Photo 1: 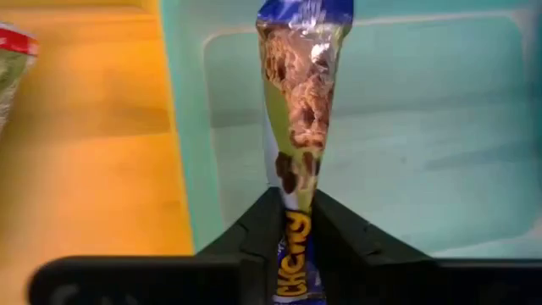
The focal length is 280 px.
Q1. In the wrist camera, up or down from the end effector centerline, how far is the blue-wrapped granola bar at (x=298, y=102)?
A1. 42 millimeters up in the tool frame.

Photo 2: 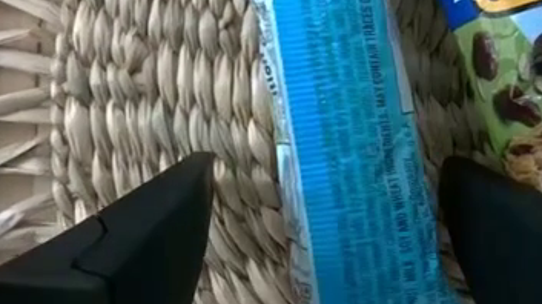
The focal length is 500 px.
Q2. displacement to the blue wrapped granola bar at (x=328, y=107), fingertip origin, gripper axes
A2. Travel 3 millimeters to the left, 21 millimeters up and 7 millimeters back.

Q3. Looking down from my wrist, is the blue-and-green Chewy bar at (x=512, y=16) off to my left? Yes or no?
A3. no

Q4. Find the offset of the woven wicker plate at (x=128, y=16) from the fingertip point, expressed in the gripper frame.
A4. The fingertips need to go 52 millimeters to the left, 31 millimeters up and 28 millimeters forward.

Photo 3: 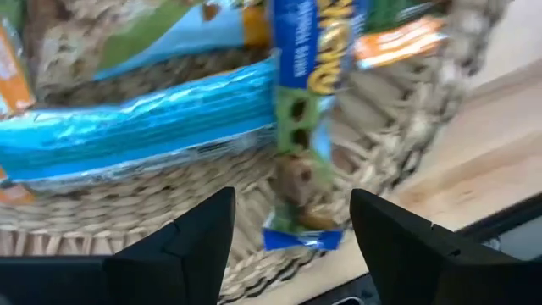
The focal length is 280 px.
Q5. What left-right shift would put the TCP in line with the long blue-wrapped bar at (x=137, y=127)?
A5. That's 60 millimeters to the left.

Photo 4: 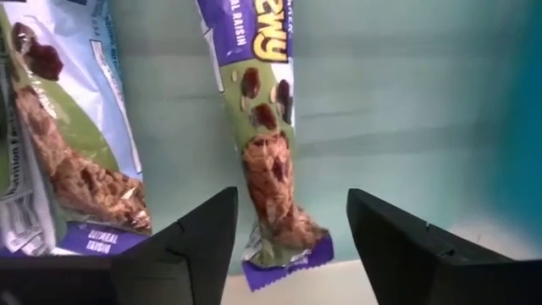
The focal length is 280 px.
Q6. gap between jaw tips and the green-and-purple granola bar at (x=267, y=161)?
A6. My estimate: 22 millimeters.

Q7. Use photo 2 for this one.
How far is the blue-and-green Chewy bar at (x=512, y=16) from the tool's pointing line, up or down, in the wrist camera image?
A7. Jog 38 millimeters up.

